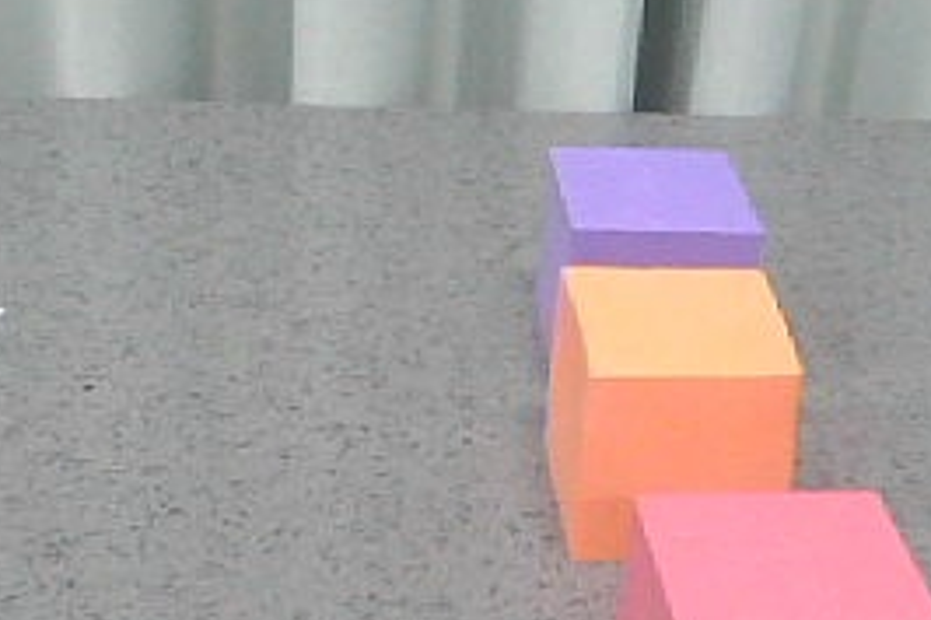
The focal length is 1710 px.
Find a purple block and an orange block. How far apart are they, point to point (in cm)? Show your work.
Purple block: at (624, 204), depth ≈ 53.4 cm
Orange block: at (673, 355), depth ≈ 45.5 cm
Offset in the image plane ≈ 5.0 cm
Depth offset = 53.4 - 45.5 = 7.9 cm
Straight-line distance = √(offset in the image plane² + depth offset²) = √(5.0² + 7.9²) = 9.3 cm
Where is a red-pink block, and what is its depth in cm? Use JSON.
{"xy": [789, 607], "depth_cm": 37.1}
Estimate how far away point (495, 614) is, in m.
0.45
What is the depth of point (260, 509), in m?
0.48
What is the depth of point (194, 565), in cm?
46.0
